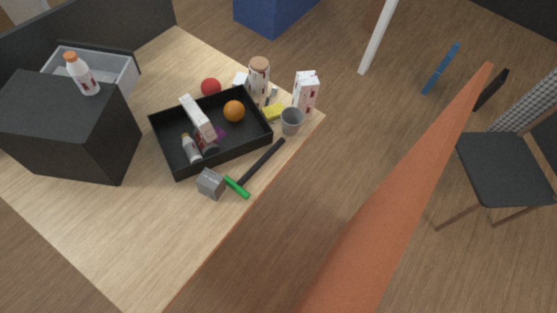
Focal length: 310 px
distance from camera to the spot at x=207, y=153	109 cm
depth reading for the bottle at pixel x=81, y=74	83 cm
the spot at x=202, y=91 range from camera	122 cm
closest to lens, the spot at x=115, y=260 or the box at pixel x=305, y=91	The spot at x=115, y=260
